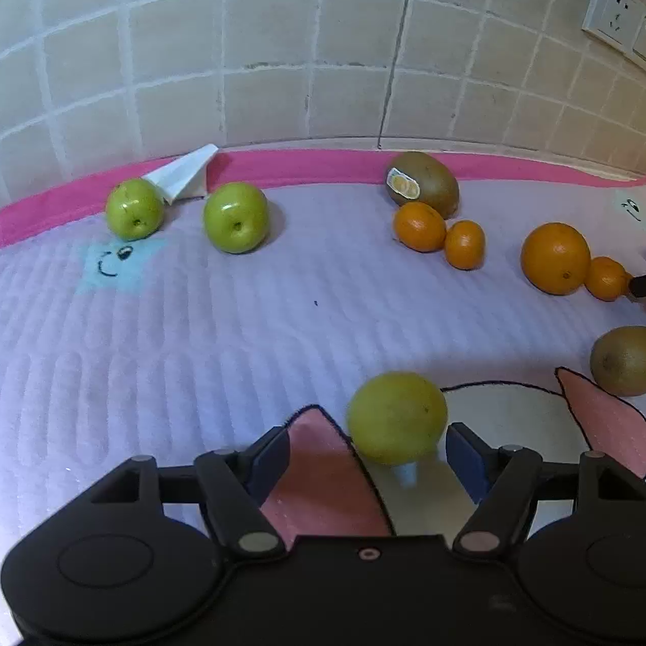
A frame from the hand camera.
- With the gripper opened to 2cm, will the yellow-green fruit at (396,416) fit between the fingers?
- No.
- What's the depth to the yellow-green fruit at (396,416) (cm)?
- About 15.7cm.
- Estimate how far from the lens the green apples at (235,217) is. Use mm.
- About 226mm.
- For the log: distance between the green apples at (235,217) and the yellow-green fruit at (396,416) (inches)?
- About 6.5in.
